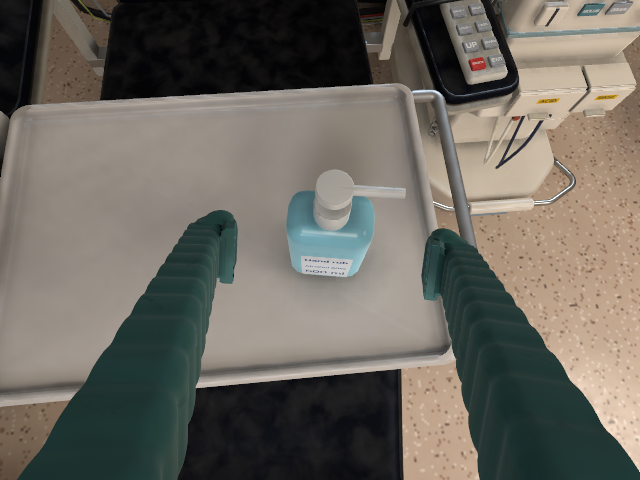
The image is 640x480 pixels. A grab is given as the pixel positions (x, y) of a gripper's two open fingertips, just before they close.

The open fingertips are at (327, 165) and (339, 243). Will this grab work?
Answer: Yes

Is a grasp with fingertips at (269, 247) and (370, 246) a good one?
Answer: No

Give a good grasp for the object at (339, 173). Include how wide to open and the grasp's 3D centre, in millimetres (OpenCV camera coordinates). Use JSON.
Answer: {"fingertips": [[346, 164], [347, 244]], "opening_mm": 67, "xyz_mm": [21, -29, 316]}

